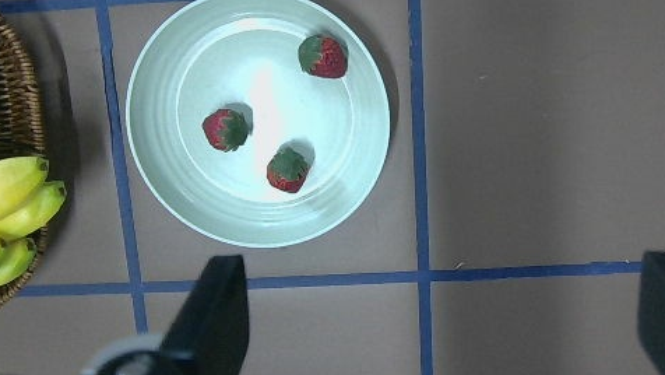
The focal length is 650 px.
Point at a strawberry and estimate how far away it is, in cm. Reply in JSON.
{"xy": [320, 53], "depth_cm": 46.8}
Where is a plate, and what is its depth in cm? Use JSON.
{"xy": [224, 53], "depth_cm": 49.6}
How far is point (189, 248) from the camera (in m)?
0.533
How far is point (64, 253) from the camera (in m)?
0.534
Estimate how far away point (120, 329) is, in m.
0.547
